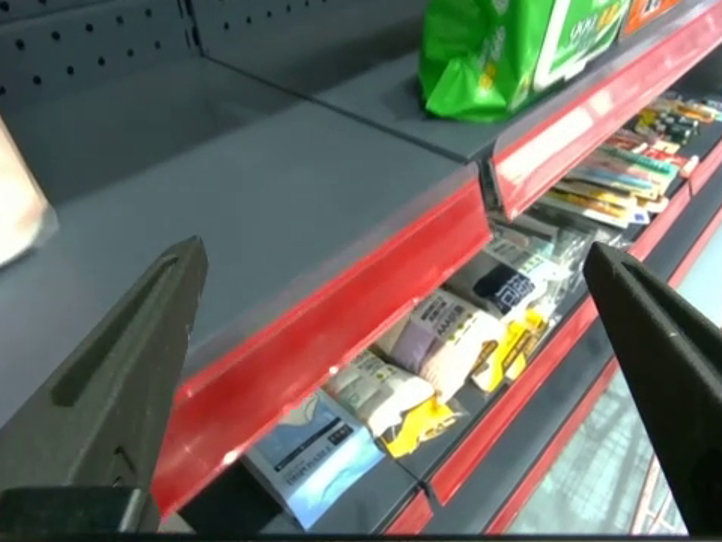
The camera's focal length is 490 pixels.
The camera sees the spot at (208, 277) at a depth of 0.227 m.
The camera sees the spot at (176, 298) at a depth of 0.108 m.
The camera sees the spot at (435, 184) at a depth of 0.272 m.
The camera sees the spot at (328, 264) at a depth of 0.230 m.
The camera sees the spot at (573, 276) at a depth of 0.774 m.
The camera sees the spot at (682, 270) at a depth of 1.338 m.
